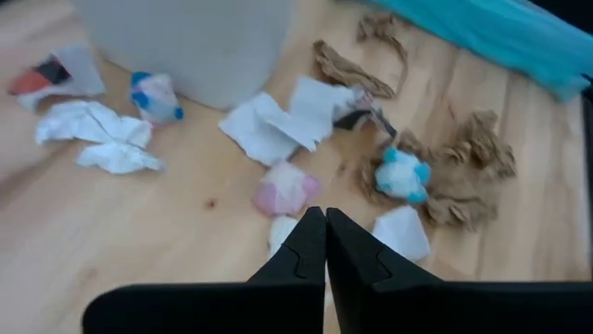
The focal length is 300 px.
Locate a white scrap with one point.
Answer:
(282, 230)

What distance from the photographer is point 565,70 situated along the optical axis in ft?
1.617

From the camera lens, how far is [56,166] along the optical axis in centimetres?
25.9

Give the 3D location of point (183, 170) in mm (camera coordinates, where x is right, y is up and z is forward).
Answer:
(-110, 0, 286)

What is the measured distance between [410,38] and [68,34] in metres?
0.466

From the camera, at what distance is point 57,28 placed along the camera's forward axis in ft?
1.076

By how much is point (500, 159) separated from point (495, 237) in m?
0.097

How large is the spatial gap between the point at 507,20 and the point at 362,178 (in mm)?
382

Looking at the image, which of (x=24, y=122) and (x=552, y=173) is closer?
(x=24, y=122)

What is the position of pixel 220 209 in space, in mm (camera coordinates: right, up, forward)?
(-72, -36, 277)

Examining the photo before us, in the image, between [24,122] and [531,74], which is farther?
[531,74]

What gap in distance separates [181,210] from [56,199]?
0.099 metres

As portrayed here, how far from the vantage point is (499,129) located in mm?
432

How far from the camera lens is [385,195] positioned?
0.320 meters

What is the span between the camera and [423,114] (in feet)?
1.328

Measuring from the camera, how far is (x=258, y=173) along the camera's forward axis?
30.3cm

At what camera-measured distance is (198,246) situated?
25.7 cm

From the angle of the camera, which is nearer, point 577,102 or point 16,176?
point 16,176
